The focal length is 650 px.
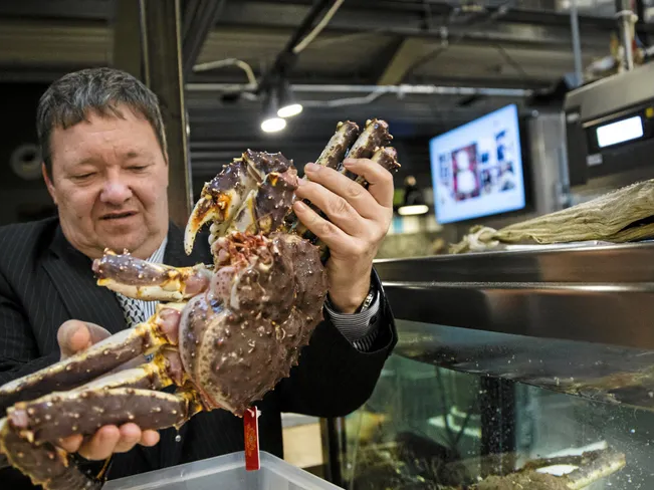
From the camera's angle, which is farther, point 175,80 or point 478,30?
point 478,30

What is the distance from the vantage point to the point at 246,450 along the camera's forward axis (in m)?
1.01

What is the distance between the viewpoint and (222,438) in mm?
1445

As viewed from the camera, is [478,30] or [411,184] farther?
[411,184]

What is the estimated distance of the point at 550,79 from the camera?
847 cm

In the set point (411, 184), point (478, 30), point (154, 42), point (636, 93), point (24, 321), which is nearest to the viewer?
point (24, 321)

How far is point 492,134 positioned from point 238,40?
10.2ft

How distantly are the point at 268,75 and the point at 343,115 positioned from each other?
3.00 metres

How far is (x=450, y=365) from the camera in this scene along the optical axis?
3.96ft

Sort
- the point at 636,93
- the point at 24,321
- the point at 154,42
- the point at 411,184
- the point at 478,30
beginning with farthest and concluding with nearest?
the point at 411,184, the point at 478,30, the point at 636,93, the point at 154,42, the point at 24,321

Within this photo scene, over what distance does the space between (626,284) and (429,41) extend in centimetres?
628

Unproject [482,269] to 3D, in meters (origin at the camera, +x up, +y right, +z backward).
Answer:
(-0.04, 0.25, -1.02)

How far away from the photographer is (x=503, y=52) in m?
7.23

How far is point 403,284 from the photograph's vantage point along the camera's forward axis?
1.29 m

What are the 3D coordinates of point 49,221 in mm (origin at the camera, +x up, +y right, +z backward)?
(57, -664, -1608)

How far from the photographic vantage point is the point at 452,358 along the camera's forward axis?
1.19 metres

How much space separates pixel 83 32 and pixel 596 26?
4.82m

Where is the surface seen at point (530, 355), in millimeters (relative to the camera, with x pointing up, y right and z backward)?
(-165, 303, -955)

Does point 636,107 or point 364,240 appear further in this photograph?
point 636,107

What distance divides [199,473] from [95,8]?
5.10 metres

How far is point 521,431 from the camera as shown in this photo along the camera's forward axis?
105 cm

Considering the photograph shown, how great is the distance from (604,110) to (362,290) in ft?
7.58

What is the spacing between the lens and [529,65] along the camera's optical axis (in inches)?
310
